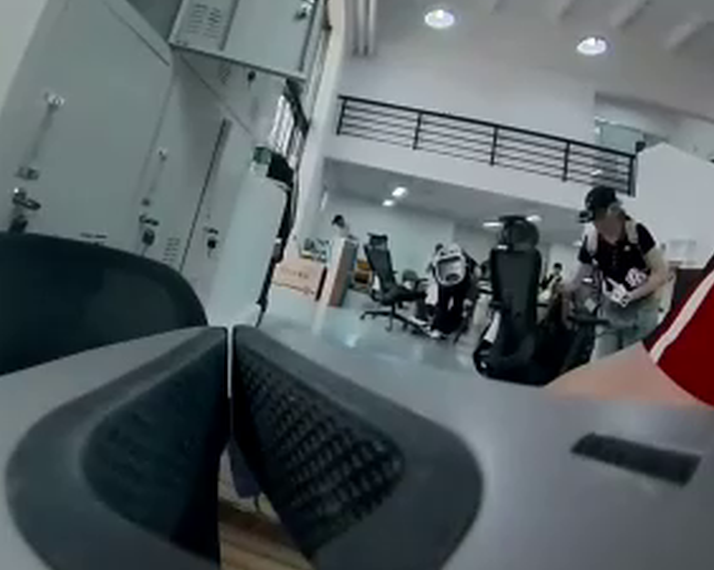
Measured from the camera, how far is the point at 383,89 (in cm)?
597.4

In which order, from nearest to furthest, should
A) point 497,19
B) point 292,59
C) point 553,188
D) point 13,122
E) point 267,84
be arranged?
point 13,122
point 292,59
point 267,84
point 497,19
point 553,188

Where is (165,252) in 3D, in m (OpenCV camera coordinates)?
(-0.413, -0.054, 0.785)

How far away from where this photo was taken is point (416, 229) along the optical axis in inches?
257.45

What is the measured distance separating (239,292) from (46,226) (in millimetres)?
1092

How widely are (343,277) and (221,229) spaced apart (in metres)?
4.43

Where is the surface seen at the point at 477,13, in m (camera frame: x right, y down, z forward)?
(2.362, -4.324, 5.628)

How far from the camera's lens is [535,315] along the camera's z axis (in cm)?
220.4

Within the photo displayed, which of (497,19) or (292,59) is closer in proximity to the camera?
(292,59)

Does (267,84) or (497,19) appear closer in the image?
(267,84)

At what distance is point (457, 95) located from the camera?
6.02 metres

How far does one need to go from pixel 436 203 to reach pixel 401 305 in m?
2.30

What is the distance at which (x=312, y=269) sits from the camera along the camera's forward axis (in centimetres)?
561.4

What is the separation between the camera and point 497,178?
6.53 meters

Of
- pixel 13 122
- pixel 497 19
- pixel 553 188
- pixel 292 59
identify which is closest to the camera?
pixel 13 122

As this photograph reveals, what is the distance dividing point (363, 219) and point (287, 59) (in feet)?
19.49

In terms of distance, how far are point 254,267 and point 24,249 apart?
1.25 m

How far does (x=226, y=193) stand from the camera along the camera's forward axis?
1.06 meters

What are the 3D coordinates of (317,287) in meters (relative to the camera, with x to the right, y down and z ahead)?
(-0.545, 0.045, 5.662)

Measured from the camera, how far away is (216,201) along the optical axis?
99.4 cm

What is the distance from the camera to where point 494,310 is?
2.42 m

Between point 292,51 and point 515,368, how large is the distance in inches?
81.67

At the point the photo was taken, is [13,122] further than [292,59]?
No
